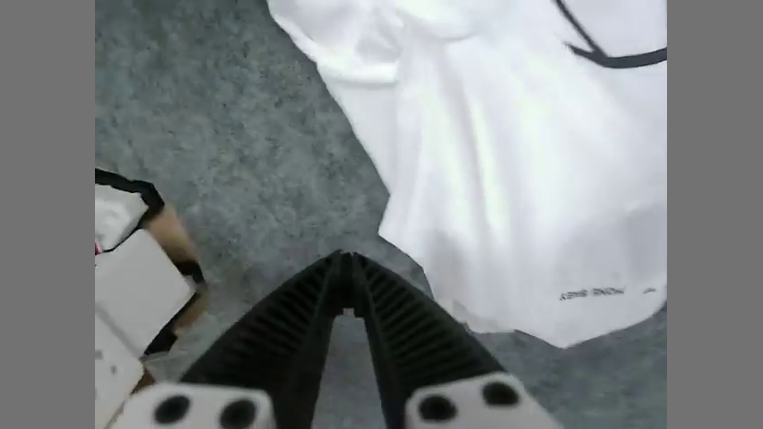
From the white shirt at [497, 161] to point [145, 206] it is 17.7 centimeters.
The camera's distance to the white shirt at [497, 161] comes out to 17.2 centimeters.
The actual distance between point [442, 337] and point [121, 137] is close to 18.5 centimeters.
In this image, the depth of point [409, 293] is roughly 11.3 centimeters.
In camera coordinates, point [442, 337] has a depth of 9.6 centimeters.
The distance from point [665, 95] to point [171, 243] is 24.3 centimeters.
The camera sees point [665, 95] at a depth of 15.0 centimeters.
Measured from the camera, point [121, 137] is 19.8 centimeters away.
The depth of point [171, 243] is 22.9 centimeters.
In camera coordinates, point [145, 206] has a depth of 21.2 centimeters.
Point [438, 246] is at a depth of 19.6 centimeters.
